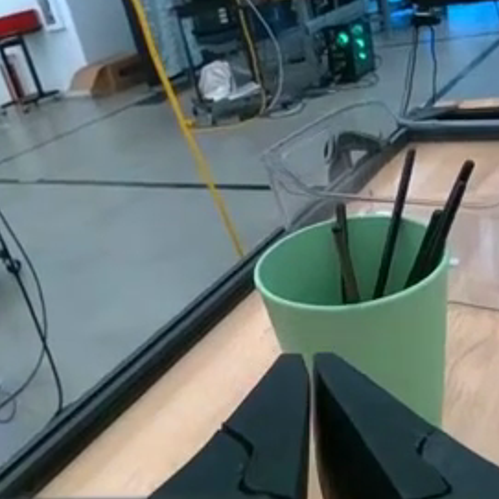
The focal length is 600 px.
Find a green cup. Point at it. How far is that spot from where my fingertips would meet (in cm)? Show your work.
Where the fingertips would meet: at (303, 373), depth ≈ 11.0 cm
Green cup: at (383, 334), depth ≈ 24.0 cm
Forward = object depth - fingertip depth = 24.0 - 11.0 = 13.0 cm
Right of the fingertips ≈ 4.4 cm
Down from the fingertips ≈ 0.7 cm
Distance = sqrt(forward^2 + right^2 + down^2) = sqrt(13.0^2 + 4.4^2 + 0.7^2) = 13.7 cm
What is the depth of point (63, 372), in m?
2.031
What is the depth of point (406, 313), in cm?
23.8
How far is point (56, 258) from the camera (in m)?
2.947
